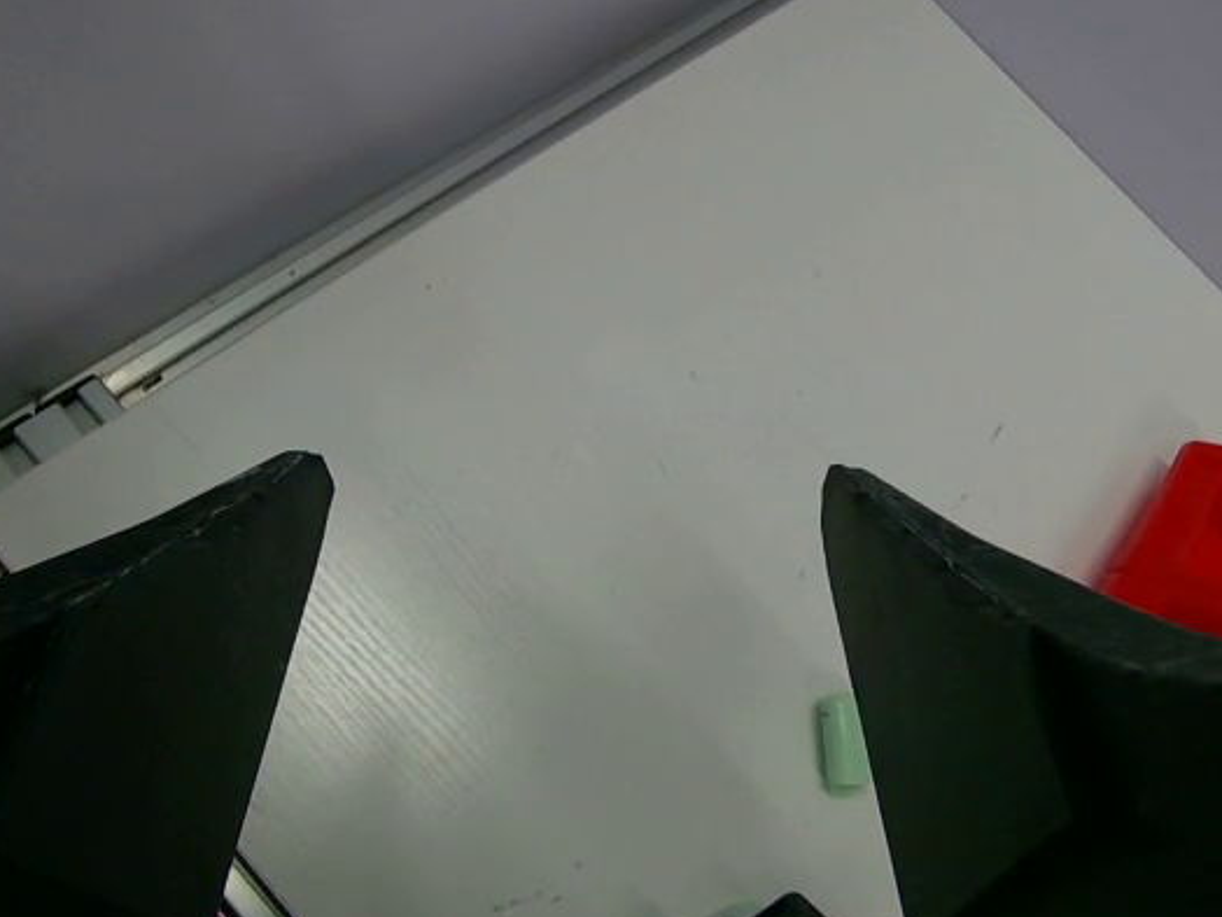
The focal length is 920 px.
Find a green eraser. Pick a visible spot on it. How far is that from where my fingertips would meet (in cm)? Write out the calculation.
Where the fingertips would meet: at (569, 481), depth ≈ 14.9 cm
Green eraser: at (843, 743), depth ≈ 42.0 cm
Ahead = object depth - fingertip depth = 42.0 - 14.9 = 27.1 cm
Right of the fingertips ≈ 11.5 cm
Down from the fingertips ≈ 15.1 cm
Straight-line distance = √(ahead² + right² + down²) = √(27.1² + 11.5² + 15.1²) = 33.1 cm
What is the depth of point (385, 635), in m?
0.387
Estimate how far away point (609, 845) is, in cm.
38.3
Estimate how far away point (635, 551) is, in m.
0.438
